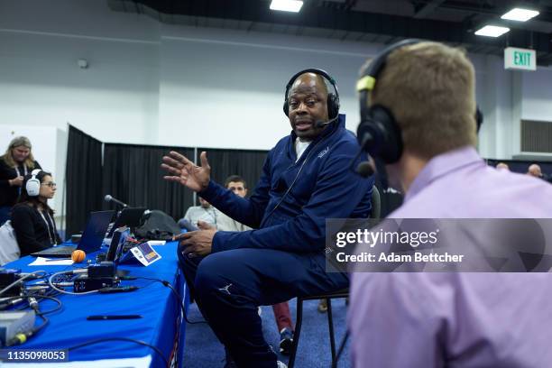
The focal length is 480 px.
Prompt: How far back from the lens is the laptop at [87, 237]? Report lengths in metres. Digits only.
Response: 2.16

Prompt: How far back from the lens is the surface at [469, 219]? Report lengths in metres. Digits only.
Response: 0.75

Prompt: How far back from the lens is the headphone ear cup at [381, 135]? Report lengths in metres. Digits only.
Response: 0.87

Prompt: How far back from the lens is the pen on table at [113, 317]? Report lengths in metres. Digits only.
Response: 1.19

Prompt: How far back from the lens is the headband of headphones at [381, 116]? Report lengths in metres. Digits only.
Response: 0.88

